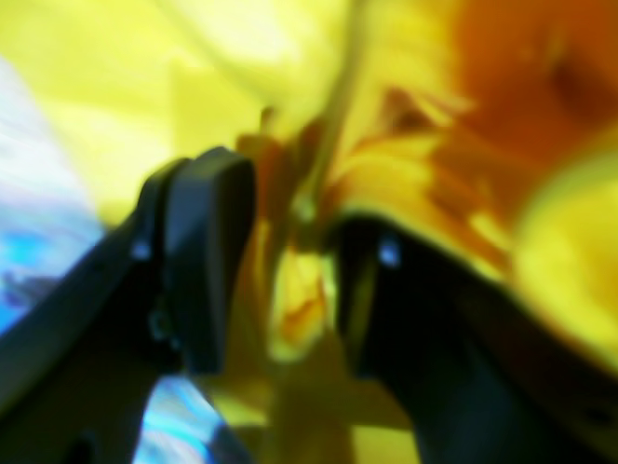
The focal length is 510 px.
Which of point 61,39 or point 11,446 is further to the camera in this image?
point 61,39

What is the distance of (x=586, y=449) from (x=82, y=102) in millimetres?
158

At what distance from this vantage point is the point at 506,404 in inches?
2.47

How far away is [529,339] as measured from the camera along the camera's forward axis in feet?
0.234

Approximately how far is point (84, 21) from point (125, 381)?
10.8 centimetres

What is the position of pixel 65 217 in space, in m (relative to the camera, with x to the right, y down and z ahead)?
(-0.089, -0.005, 0.180)

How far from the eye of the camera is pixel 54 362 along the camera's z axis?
62 mm

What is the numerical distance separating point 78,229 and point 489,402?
0.159 metres

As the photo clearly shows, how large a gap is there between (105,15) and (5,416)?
12.1 cm

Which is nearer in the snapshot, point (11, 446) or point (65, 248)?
point (11, 446)

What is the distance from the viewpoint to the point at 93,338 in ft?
0.230

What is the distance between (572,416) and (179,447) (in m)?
0.196

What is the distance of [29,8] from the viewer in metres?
0.145

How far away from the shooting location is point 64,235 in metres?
0.182

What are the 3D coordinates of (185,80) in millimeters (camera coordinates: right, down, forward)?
(-36, -44, 146)

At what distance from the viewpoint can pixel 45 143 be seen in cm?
16.9

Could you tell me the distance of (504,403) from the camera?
0.063 metres

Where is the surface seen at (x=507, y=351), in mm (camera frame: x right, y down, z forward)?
(26, 15, 68)

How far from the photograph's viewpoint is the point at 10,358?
0.208 ft
